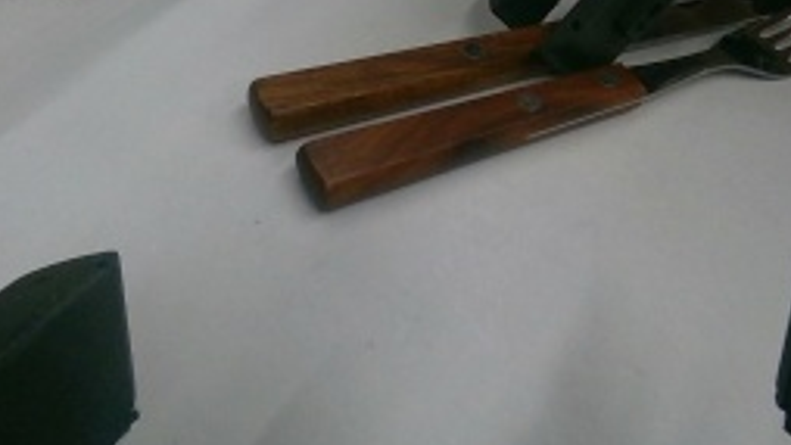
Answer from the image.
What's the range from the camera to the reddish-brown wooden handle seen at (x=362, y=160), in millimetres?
Approximately 156 mm.

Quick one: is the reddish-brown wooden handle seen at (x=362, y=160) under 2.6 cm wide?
Yes.

